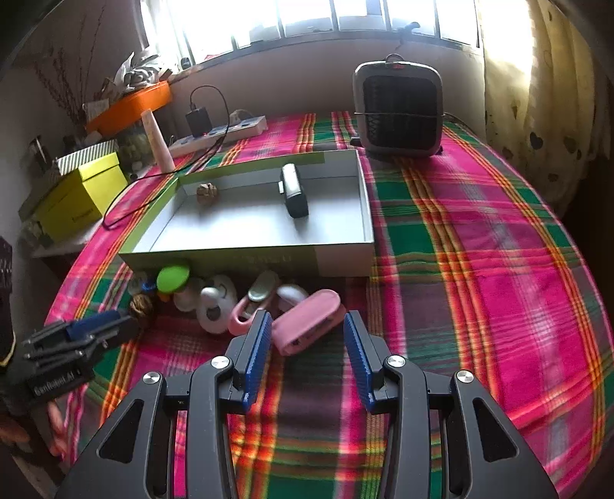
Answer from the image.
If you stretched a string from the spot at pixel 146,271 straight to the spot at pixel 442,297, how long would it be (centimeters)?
Approximately 26.0 centimetres.
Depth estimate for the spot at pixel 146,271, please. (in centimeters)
Approximately 19.6 centimetres.
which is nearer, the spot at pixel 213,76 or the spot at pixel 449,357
The spot at pixel 449,357.
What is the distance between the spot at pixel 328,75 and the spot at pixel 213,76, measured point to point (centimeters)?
Approximately 32.2 centimetres.
